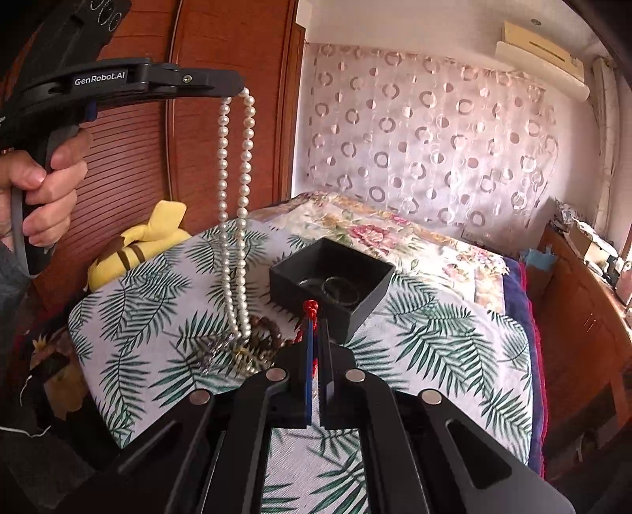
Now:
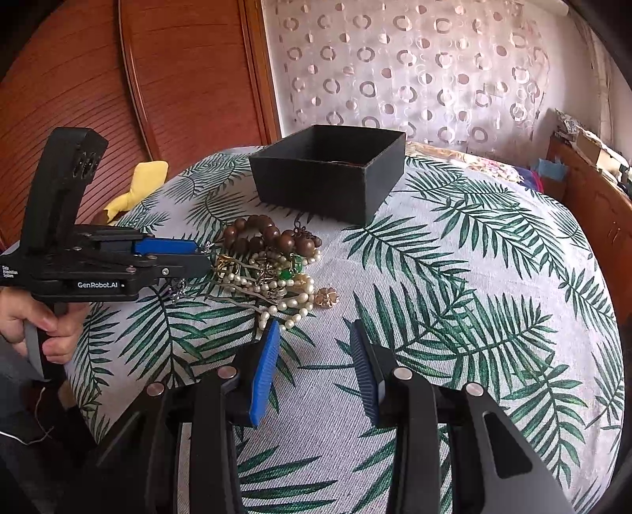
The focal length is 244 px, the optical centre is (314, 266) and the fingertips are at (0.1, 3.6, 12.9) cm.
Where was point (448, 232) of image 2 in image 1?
[403, 356]
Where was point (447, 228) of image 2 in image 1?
[403, 353]
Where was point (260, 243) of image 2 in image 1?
[269, 344]
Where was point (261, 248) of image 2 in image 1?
[269, 348]
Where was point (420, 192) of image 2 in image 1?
[393, 316]
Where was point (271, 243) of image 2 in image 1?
[277, 349]
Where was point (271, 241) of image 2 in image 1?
[277, 348]
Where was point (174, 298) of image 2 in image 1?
[201, 369]
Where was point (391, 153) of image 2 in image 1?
[377, 291]
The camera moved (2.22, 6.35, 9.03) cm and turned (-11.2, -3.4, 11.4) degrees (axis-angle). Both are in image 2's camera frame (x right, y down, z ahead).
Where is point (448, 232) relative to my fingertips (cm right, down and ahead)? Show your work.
Same point in image 1: (403, 356)
Lens distortion: too large to triangulate
Depth by eye ≈ 19.5 cm
Right of the camera ≈ 12.1 cm
Down from the camera ≈ -3.1 cm
From the fingertips = (right, down, depth) - fingertips = (12.1, -3.1, 19.5) - (0.1, 3.6, 12.9) = (12.0, -6.7, 6.6) cm
Would the fingertips close on that exact spot? no
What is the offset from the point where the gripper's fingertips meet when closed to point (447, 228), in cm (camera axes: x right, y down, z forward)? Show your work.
Same point in image 1: (403, 353)
Lens distortion: too large to triangulate
Depth by eye ≈ 19.9 cm
Right of the camera ≈ 12.2 cm
Down from the camera ≈ -3.5 cm
From the fingertips = (right, down, depth) - fingertips = (12.2, -3.5, 19.9) - (0.1, 3.6, 12.9) = (12.1, -7.1, 7.0) cm
Would the fingertips close on that exact spot? no
